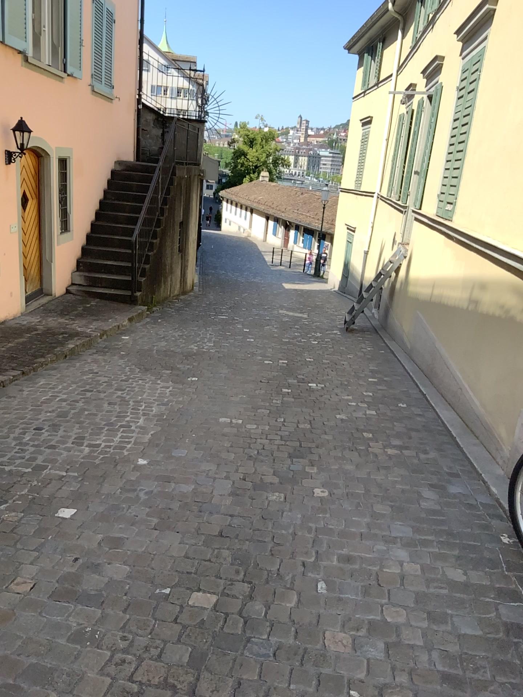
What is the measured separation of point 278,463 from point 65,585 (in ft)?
5.14

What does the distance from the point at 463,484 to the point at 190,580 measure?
5.90 feet

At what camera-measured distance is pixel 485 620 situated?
2.24 m

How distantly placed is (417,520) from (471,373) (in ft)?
5.93

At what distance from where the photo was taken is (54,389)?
4789 millimetres

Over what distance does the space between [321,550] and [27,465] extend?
1760 mm

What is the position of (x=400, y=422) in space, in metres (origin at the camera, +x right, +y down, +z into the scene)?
(1.07, 0.59, 4.53)

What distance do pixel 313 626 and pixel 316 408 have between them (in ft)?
8.63

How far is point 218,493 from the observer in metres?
3.14

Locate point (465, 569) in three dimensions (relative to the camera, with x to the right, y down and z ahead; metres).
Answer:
(0.89, 0.98, 2.56)

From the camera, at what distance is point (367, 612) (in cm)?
224

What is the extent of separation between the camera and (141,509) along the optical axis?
2912 millimetres

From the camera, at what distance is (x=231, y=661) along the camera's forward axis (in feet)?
6.42

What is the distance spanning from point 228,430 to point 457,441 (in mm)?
1624

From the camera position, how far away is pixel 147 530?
2.71 metres

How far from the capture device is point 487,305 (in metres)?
4.56

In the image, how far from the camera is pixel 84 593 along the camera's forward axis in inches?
88.7

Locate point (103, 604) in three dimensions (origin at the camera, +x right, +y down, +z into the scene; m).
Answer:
(-0.60, 0.98, 2.20)
